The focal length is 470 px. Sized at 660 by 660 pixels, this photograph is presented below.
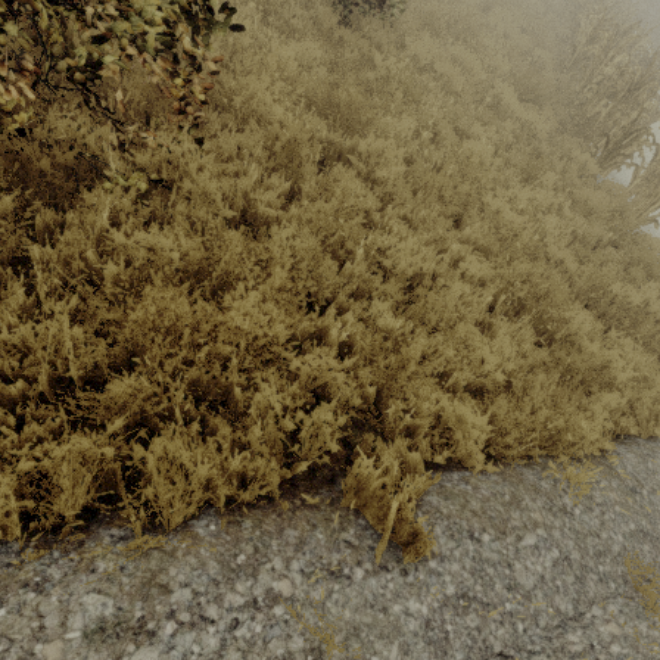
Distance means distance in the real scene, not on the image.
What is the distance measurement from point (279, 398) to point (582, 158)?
8224 mm

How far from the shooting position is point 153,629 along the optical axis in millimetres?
2110

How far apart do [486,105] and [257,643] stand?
389 inches

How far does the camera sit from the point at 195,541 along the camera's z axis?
8.21 ft

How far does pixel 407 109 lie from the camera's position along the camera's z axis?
6737 millimetres

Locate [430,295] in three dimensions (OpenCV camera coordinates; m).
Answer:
(0.99, -0.31, 4.49)

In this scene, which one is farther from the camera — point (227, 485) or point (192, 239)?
point (192, 239)

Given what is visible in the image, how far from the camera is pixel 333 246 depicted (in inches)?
177

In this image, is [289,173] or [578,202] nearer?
[289,173]

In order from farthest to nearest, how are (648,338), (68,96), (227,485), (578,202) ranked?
(578,202) > (648,338) > (68,96) > (227,485)

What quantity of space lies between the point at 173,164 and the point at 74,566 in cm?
309

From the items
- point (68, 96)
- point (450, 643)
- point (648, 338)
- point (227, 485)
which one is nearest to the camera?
point (450, 643)

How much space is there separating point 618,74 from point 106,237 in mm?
11472

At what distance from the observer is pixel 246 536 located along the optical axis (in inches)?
102

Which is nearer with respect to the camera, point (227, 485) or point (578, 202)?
point (227, 485)

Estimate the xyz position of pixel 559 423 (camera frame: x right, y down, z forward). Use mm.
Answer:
(2066, 848, 3963)

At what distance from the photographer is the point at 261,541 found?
2562 mm

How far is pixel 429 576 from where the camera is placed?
8.81ft

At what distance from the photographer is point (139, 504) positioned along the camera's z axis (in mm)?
2660

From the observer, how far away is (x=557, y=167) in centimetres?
843

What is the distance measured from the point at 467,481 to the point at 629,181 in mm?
11367

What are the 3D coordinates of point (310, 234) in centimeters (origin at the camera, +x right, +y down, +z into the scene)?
(-15, -86, 455)
